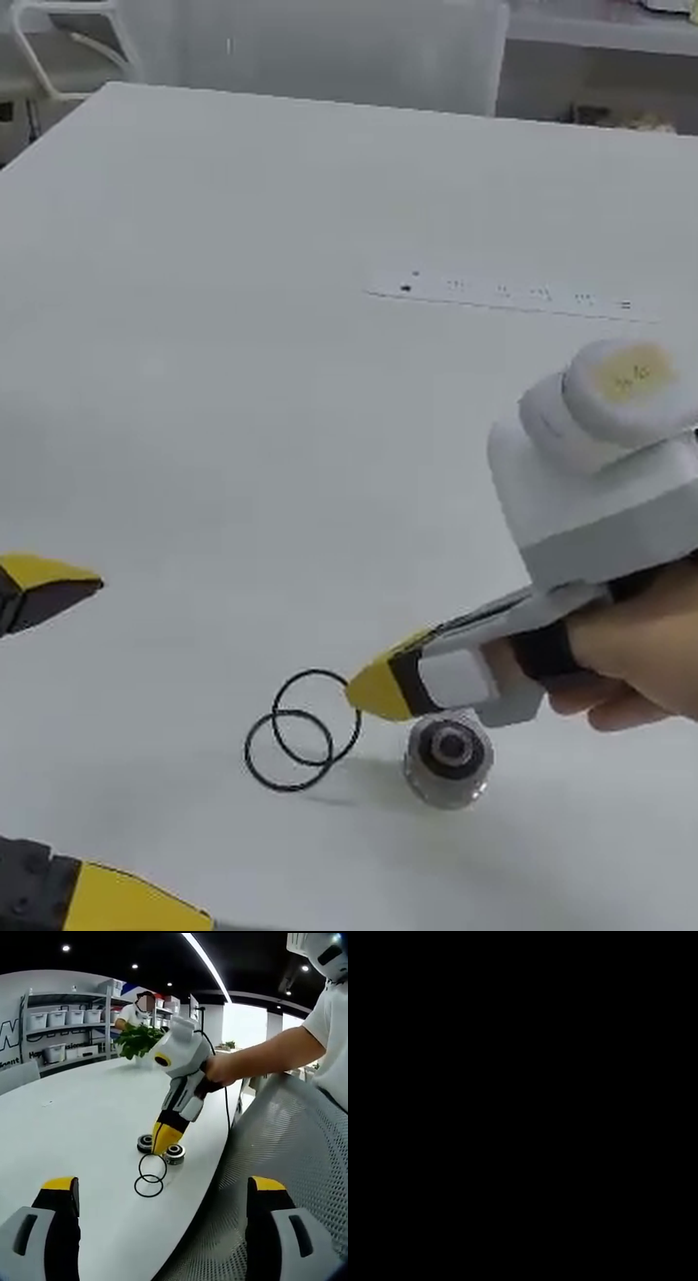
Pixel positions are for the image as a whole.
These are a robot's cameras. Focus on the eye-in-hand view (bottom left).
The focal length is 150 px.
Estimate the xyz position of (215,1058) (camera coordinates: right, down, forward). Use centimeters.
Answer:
(6.6, -7.8, 23.4)

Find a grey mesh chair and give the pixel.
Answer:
(288,1151)

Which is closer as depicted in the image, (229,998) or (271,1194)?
(271,1194)

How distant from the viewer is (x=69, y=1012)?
1517mm

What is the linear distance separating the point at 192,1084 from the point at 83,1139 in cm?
26.3

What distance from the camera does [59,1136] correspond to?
0.942 feet

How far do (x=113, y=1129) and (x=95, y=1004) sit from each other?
310.6cm

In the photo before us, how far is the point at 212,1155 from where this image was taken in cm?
28.4

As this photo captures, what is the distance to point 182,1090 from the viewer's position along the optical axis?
244 mm

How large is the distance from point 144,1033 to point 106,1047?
6.330ft

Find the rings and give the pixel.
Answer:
(149, 1176)

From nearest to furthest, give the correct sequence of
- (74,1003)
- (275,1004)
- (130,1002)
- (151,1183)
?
(151,1183)
(74,1003)
(130,1002)
(275,1004)

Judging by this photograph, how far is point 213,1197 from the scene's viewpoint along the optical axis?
0.684 feet

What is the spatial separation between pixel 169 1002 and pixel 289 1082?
456.8 cm

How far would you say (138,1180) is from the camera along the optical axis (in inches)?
8.69

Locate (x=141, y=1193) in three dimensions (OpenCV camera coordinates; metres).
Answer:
(-0.048, 0.128, 0.198)

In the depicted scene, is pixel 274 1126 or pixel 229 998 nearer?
pixel 274 1126

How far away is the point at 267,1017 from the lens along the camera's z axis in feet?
13.120

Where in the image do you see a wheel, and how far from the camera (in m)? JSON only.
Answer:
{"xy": [174, 1154], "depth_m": 0.256}

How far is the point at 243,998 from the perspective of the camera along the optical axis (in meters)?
4.064

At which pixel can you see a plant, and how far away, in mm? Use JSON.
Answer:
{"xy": [137, 1041], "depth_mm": 851}
